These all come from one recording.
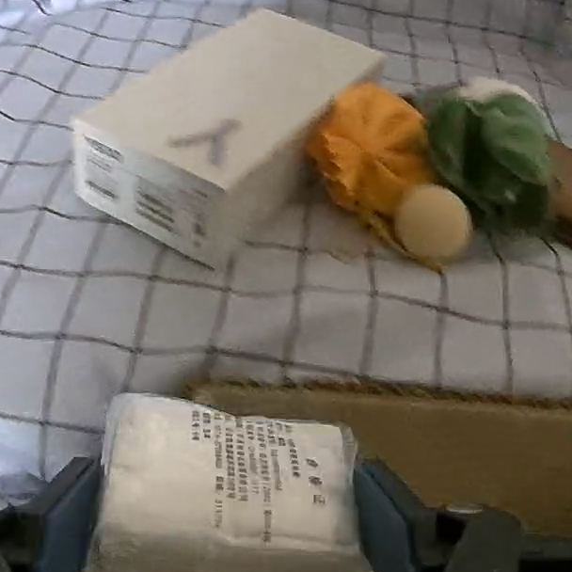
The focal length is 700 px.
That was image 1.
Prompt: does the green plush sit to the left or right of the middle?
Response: right

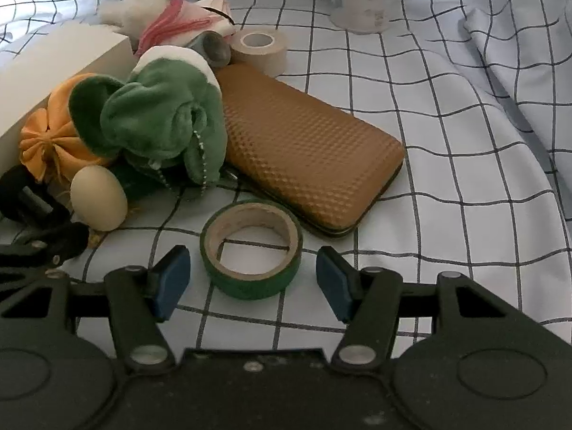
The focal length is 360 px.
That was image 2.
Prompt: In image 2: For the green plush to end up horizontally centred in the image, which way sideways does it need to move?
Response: right

